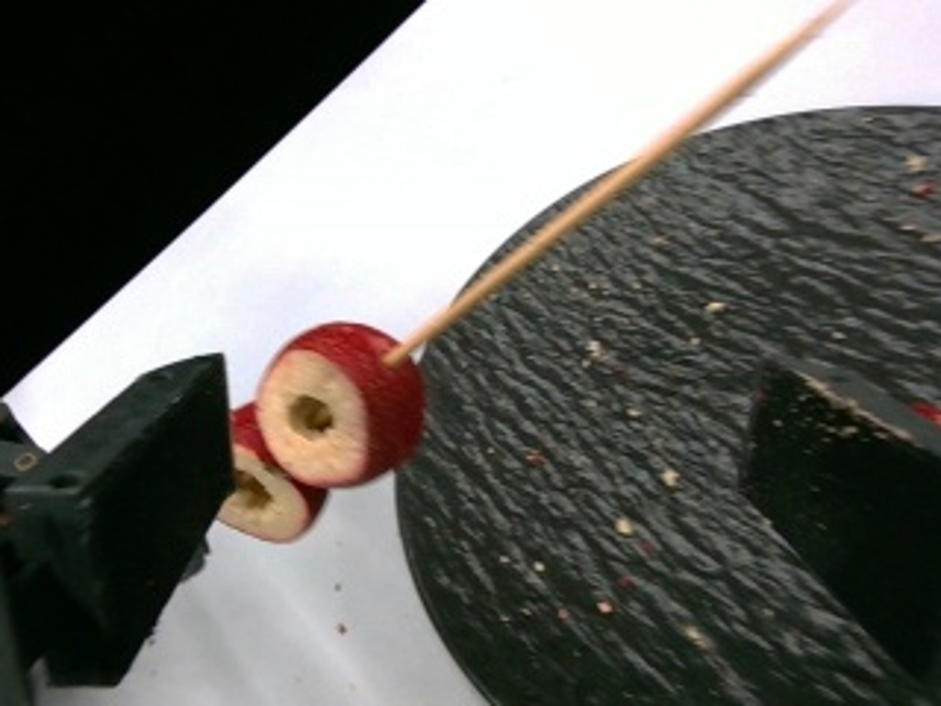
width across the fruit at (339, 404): 1 inch
